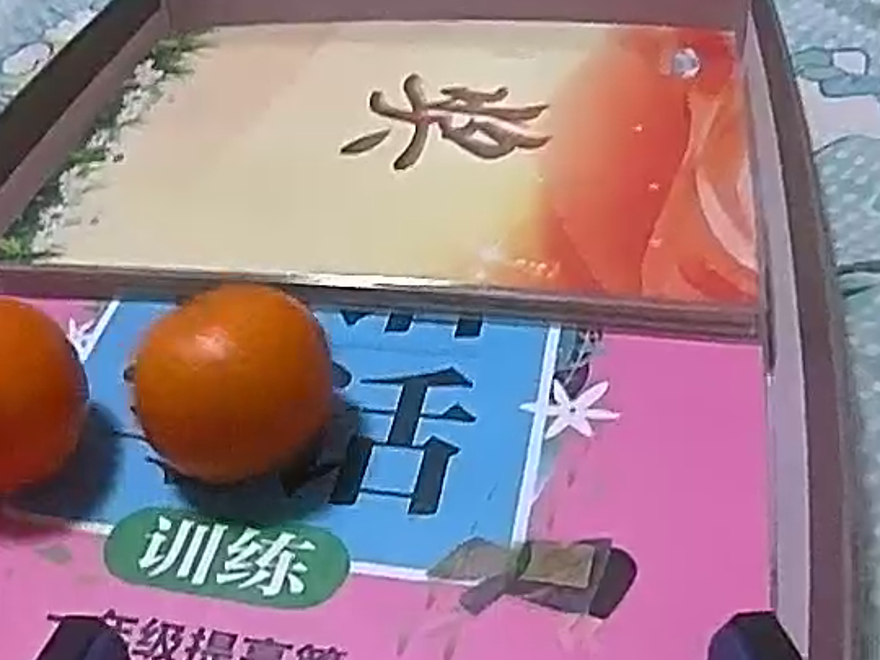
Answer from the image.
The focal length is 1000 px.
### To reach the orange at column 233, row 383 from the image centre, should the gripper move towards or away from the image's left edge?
Towards

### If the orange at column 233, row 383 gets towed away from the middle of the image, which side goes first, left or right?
Left

